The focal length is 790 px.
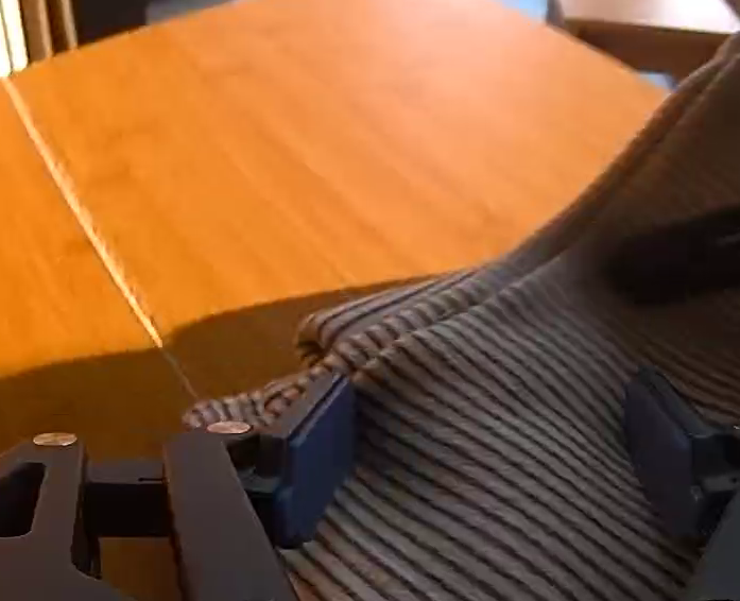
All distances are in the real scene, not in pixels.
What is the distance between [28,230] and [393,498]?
0.653ft

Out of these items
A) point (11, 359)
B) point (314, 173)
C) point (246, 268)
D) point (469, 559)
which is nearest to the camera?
point (469, 559)

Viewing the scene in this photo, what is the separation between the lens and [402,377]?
0.15 meters

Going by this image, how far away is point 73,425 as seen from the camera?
220mm

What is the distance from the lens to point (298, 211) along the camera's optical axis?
0.952 feet

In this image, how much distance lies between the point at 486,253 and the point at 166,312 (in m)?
0.11

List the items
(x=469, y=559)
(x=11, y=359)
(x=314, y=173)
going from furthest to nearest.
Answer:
1. (x=314, y=173)
2. (x=11, y=359)
3. (x=469, y=559)

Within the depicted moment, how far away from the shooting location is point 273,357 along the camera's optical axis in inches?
9.48

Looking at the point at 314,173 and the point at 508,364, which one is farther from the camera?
the point at 314,173

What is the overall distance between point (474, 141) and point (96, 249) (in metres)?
0.16

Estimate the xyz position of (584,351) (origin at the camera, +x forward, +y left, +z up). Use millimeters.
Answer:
(157, -43, -11)

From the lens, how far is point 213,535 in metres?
0.08

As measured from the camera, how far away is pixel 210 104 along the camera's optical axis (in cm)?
34.1

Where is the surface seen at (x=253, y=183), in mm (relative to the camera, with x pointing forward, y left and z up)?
(300, 45, 44)

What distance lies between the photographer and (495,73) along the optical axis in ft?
1.20

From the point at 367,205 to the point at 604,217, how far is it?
0.14 meters

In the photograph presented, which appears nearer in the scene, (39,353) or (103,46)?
(39,353)

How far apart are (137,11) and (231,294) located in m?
1.33

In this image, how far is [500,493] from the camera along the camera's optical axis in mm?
140

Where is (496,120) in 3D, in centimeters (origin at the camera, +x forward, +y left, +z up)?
(33.7, -5.4, 7.8)

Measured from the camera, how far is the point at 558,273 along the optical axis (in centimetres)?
16.6

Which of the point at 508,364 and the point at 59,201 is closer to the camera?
the point at 508,364

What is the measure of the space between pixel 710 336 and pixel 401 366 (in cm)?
6.6
